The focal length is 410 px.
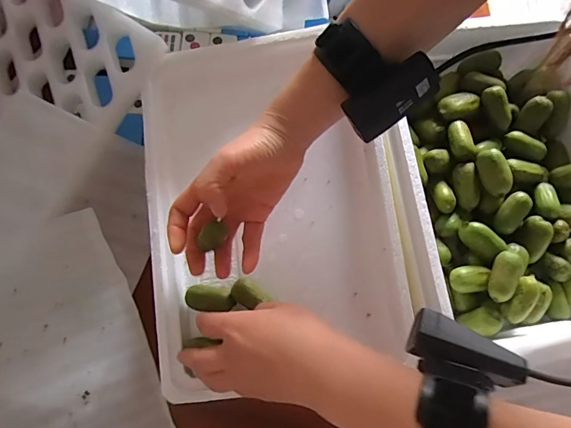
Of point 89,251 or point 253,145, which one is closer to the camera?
point 253,145

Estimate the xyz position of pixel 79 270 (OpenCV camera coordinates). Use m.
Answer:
(-0.198, 0.055, 0.395)

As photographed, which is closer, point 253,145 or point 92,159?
point 253,145

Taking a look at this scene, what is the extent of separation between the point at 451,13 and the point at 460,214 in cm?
19.0

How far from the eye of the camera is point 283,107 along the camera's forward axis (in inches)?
12.80

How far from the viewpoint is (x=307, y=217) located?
1.344 ft

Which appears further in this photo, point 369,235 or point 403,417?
point 369,235

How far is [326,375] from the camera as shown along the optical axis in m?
0.259

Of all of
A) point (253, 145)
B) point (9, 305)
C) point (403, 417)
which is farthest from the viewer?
point (9, 305)

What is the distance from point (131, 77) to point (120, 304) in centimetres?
22.2

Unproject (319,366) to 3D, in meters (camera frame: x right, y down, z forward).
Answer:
(0.022, 0.099, 0.264)

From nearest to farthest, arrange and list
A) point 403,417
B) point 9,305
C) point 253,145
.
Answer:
1. point 403,417
2. point 253,145
3. point 9,305

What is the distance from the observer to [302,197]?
41.3 centimetres

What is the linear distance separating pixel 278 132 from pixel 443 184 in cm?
18.9

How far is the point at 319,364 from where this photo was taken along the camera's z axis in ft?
0.869

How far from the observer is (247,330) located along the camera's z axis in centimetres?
30.3

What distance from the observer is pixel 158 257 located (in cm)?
39.3

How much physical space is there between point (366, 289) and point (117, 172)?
0.279 m

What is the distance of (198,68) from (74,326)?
0.280 metres

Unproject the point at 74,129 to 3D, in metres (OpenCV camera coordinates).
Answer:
(-0.187, -0.075, 0.361)

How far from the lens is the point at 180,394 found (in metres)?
0.367

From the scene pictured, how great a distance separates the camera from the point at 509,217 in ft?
1.320

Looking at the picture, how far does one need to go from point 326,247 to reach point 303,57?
0.644 feet
